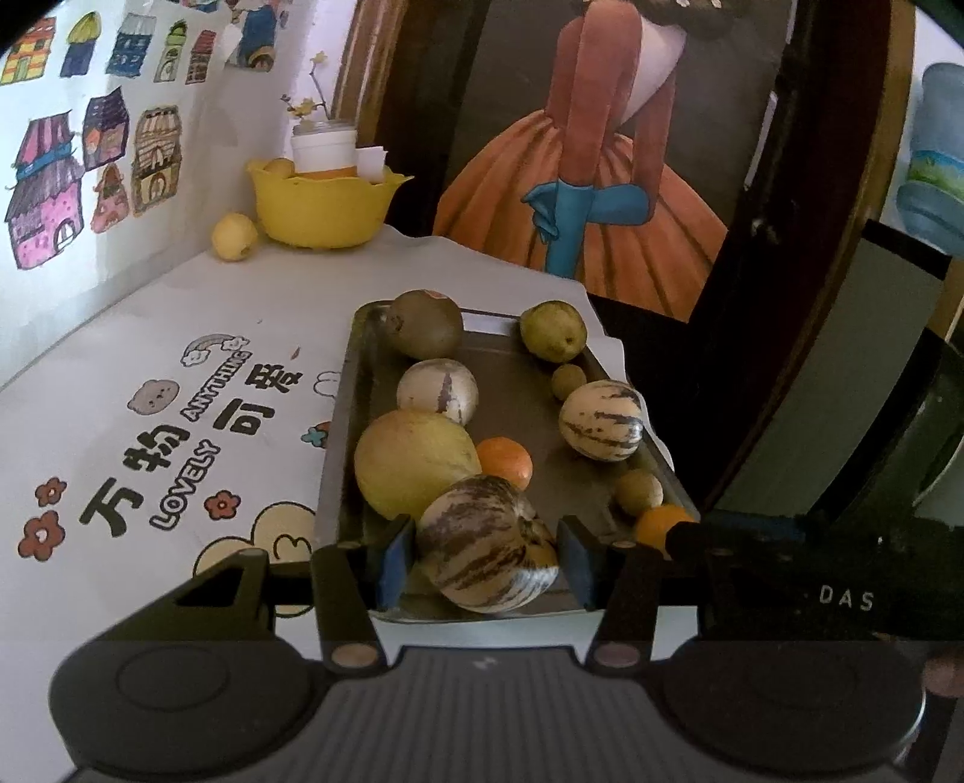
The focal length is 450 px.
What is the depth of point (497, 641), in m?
0.17
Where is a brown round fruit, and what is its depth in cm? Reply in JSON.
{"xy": [423, 321], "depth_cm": 31.1}
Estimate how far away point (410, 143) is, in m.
0.72
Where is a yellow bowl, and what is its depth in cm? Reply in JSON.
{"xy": [299, 210], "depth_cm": 43.3}
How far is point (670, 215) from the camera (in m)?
0.79
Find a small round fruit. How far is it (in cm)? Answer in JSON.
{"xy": [235, 232], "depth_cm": 40.0}
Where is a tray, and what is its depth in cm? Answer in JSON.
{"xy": [570, 482], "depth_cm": 25.9}
